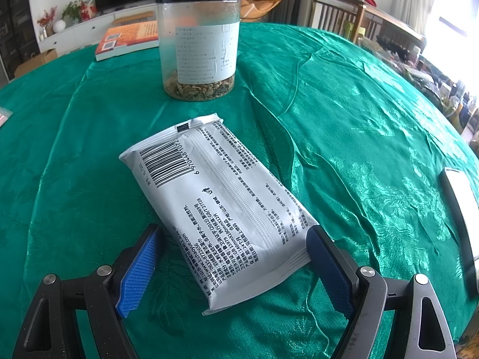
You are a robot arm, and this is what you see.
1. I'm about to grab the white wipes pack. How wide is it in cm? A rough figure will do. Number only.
7
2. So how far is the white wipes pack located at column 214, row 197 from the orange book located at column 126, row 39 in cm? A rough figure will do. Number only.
38
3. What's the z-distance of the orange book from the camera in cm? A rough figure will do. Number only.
31
